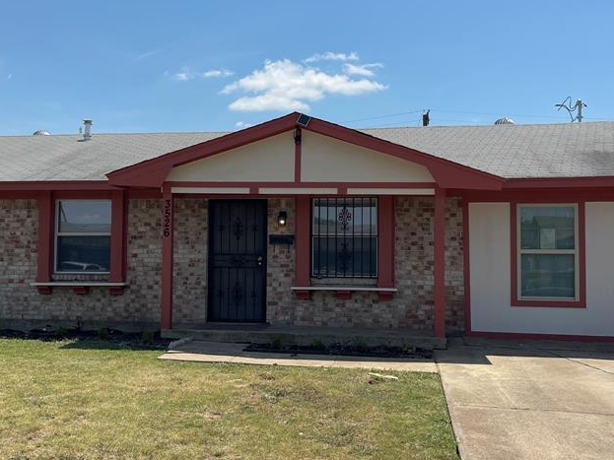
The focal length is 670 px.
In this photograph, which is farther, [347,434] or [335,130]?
[335,130]

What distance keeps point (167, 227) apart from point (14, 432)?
5.37m

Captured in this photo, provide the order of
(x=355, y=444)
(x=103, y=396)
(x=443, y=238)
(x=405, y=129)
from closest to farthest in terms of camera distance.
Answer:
1. (x=355, y=444)
2. (x=103, y=396)
3. (x=443, y=238)
4. (x=405, y=129)

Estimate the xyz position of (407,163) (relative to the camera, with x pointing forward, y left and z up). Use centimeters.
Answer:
(1041, -152, 102)

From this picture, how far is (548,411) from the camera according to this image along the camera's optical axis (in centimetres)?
677

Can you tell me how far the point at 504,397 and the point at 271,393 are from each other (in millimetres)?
2417

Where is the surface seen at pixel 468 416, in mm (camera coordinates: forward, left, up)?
(6457, -1490, -1729)

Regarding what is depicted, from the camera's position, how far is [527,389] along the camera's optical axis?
25.1ft

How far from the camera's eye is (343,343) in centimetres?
1032

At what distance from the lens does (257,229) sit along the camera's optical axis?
1157 cm

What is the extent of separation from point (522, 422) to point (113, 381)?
14.1ft

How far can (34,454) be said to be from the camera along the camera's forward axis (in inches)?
201

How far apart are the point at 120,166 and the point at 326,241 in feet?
13.6

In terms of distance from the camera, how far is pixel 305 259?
11.3 metres

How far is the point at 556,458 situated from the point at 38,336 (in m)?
8.62

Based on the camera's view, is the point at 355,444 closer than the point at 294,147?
Yes

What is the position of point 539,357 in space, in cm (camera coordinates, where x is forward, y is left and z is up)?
(980, -324, -178)

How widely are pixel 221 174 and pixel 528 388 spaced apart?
5.45m

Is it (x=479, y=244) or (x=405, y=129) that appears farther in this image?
(x=405, y=129)

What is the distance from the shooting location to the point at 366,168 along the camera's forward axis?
10.5 meters

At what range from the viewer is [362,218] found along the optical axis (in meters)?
11.4

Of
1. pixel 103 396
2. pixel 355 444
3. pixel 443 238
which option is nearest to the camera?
pixel 355 444

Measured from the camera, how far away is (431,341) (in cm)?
1020
